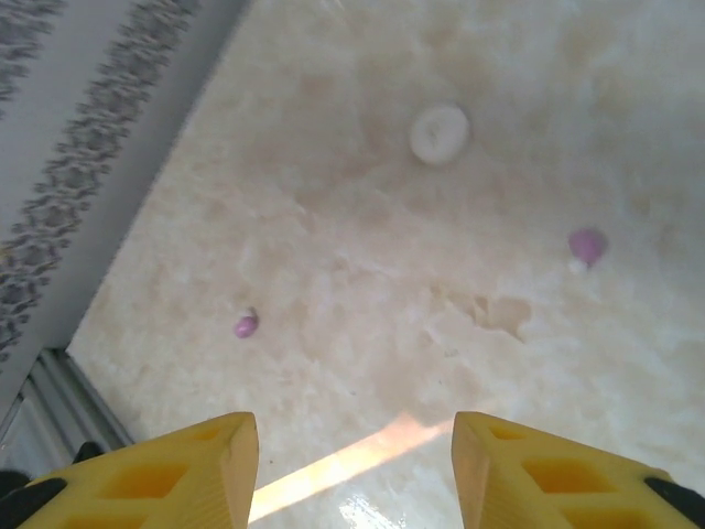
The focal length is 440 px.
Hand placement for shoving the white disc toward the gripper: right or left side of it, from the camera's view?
right
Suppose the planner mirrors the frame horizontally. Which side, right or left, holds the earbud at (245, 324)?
right
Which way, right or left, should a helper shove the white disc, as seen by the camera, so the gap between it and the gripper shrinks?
left
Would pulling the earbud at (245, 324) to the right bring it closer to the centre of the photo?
yes
